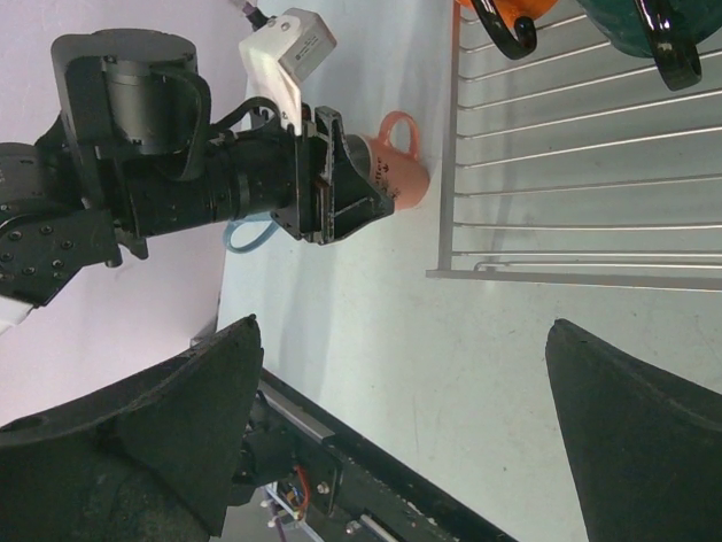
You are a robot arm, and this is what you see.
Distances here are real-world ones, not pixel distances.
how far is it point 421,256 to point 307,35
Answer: 24.2 centimeters
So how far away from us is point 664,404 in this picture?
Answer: 7.9 centimeters
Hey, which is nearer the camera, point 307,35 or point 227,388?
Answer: Point 227,388
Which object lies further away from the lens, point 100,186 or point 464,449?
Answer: Point 464,449
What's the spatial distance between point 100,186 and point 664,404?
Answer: 29.7 centimeters
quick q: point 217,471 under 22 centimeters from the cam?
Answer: Yes
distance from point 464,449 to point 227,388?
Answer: 37.9 centimeters
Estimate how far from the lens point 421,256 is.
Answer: 49.1 centimeters
